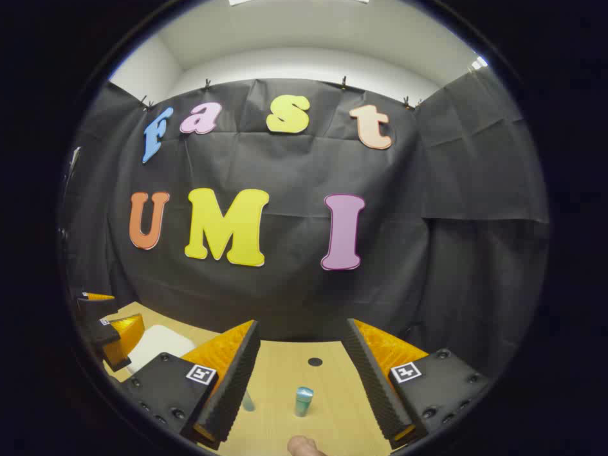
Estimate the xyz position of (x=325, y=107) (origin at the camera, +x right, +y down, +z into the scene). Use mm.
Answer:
(104, -682, 836)

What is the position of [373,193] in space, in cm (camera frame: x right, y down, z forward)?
(28.8, -16.1, 79.6)

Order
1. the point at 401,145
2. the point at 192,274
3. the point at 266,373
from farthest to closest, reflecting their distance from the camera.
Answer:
1. the point at 401,145
2. the point at 192,274
3. the point at 266,373

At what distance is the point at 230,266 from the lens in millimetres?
724

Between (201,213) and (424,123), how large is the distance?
1277 mm

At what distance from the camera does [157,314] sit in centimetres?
70.8

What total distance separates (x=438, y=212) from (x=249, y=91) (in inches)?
46.15

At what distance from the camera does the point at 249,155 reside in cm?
77.0

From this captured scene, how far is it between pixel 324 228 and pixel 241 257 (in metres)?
0.34

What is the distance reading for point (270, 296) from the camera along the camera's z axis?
0.73 metres

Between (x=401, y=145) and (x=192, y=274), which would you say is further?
(x=401, y=145)

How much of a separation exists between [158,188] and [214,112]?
0.51 m

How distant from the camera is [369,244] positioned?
79.7 centimetres

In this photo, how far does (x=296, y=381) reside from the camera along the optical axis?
0.48m

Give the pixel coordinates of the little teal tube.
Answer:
(303, 401)

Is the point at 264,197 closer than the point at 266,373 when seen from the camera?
No

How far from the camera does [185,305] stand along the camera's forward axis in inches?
28.19

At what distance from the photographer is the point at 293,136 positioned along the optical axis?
0.80m
